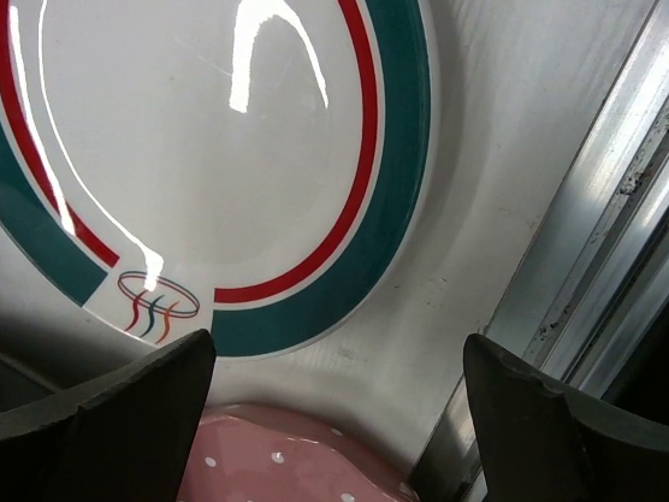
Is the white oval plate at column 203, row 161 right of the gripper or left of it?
It's left for the white oval plate at column 203, row 161.

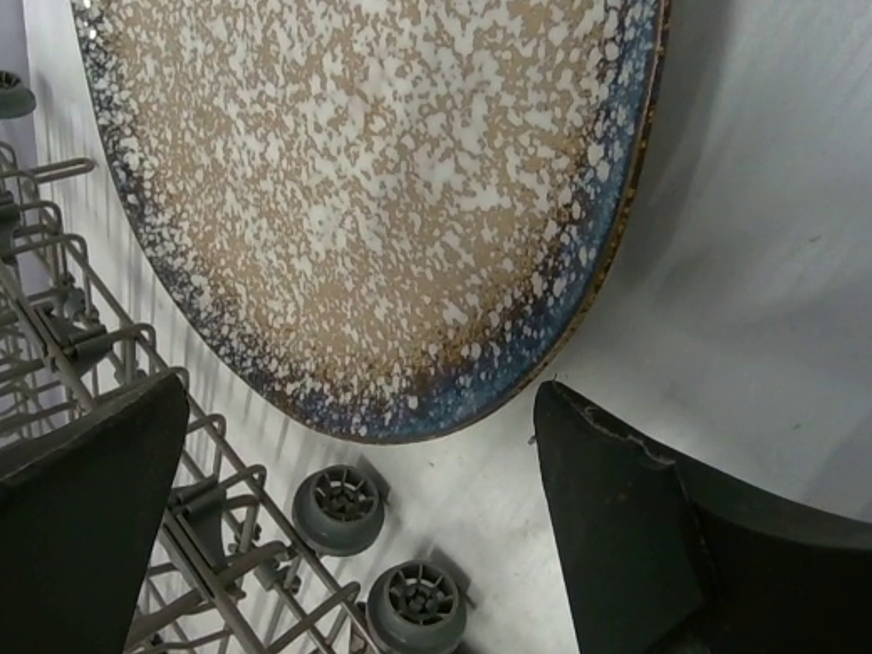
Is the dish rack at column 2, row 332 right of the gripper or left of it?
It's left for the dish rack at column 2, row 332.

